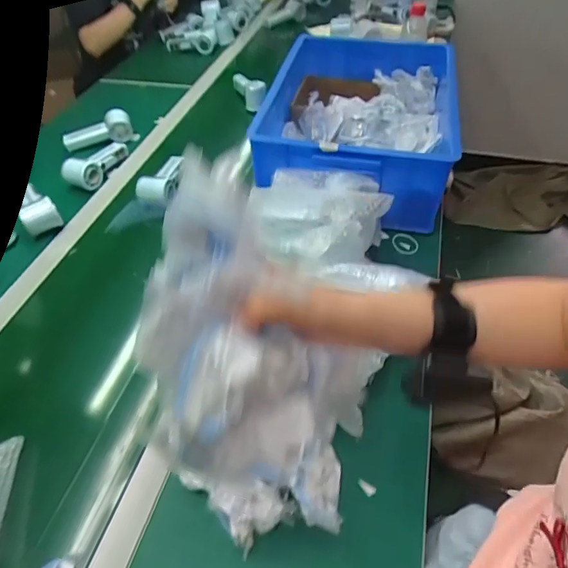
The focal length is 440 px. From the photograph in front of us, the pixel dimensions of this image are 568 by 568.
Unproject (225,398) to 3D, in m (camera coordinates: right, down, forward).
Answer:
(-0.039, 0.077, 0.295)

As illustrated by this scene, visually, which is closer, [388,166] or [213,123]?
[388,166]

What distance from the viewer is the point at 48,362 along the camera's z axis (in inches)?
37.35

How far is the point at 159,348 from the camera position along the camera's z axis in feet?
0.97

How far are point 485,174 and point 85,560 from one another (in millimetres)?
2123

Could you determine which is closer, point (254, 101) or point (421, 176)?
point (421, 176)

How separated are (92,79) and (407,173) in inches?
41.24

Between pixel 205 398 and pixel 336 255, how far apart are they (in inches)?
13.76

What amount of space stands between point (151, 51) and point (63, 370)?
102.2cm

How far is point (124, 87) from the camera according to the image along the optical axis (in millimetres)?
1296

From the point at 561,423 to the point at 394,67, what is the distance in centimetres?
99.5

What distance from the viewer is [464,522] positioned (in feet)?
1.38

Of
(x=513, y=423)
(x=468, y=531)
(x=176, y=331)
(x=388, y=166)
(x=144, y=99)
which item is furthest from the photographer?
(x=144, y=99)

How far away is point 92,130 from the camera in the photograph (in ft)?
3.21

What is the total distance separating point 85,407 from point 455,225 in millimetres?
1580

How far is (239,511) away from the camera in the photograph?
0.47 metres

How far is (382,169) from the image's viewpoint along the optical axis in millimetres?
708

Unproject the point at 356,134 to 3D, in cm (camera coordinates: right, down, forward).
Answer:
(14.9, -30.9, 90.5)

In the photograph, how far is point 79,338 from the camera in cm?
96.7

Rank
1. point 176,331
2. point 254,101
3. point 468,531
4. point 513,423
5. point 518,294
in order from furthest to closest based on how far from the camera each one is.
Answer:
point 513,423, point 254,101, point 468,531, point 518,294, point 176,331

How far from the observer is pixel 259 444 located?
1.076 ft

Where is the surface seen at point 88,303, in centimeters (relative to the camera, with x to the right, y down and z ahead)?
(-42.5, 4.3, 95.5)

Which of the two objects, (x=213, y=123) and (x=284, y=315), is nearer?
(x=284, y=315)
